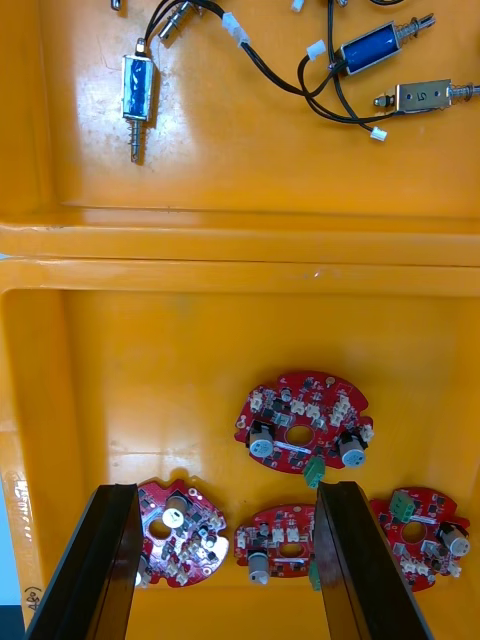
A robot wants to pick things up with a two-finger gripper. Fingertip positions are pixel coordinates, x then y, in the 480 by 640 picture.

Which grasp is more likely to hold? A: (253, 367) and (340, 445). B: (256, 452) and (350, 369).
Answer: B

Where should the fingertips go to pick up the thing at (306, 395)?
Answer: [[270, 457], [329, 353]]

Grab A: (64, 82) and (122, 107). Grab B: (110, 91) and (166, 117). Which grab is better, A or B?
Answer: B

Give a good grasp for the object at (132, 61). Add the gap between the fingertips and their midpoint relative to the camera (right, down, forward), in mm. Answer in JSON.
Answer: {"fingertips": [[107, 108], [172, 115]], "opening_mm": 36, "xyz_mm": [-51, -111, 219]}

